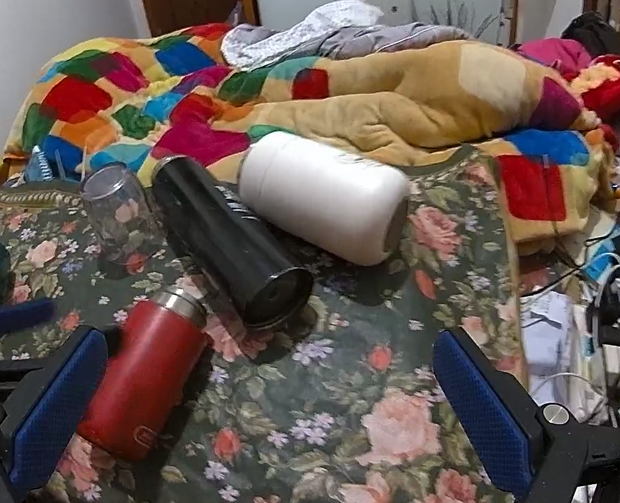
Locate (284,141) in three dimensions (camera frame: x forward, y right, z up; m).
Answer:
(0.326, -0.021, 0.095)

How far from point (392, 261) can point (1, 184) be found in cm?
94.4

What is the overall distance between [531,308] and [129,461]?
1.647 feet

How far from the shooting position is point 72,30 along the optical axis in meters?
1.68

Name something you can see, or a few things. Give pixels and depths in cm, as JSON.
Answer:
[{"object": "red cup", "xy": [147, 373], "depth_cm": 22.7}]

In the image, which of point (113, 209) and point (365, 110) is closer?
point (113, 209)

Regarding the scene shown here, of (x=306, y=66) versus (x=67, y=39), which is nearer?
(x=306, y=66)

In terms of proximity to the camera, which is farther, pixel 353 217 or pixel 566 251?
pixel 566 251

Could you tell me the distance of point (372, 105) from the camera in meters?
0.63

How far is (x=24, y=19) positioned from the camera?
126.6 centimetres

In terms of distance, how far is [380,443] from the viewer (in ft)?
0.78

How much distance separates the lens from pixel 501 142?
575 mm

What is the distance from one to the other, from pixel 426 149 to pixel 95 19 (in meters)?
2.41

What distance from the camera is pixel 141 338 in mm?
237

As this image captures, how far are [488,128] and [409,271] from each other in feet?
1.36

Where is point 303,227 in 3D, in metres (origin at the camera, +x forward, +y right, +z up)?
(0.316, -0.006, 0.020)

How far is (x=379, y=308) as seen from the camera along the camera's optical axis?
30.8 centimetres

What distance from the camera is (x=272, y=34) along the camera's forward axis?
3.220 ft
